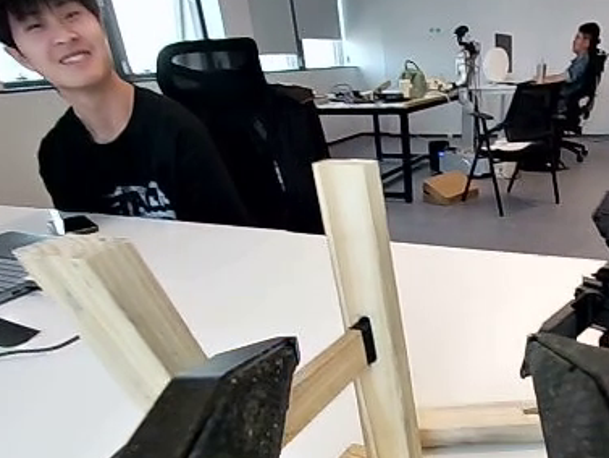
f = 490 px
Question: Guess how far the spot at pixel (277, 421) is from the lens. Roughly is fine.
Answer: 9 centimeters.

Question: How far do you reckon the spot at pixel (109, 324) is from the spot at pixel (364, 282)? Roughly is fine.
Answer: 13 centimeters.

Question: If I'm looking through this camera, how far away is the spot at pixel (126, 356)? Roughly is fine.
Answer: 17 centimeters.

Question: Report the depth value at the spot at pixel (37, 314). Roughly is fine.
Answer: 67 centimeters.

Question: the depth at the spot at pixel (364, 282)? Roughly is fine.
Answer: 26 centimeters.

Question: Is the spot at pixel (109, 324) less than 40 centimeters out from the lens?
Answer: Yes.

